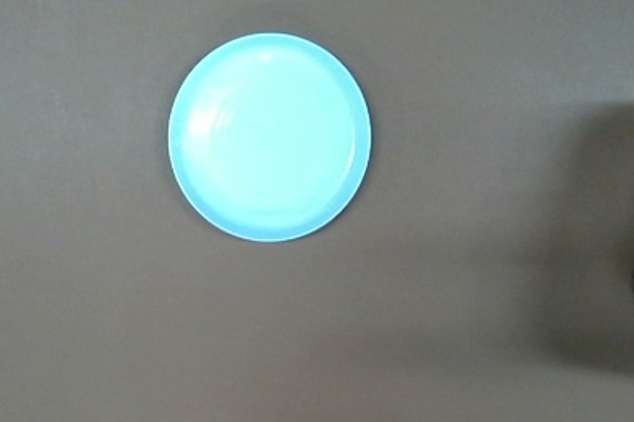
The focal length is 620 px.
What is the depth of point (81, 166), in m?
0.60
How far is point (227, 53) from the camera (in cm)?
55.8
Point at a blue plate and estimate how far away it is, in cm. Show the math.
Location: (270, 129)
Edges: (269, 34), (269, 241)
Size in the image = 241 - 34 = 207 px
Real size ≈ 18.5 cm
Depth = focal length · real size / size in the image = 620 · 18.5 / 207 = 55.4 cm
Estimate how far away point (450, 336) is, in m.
0.62
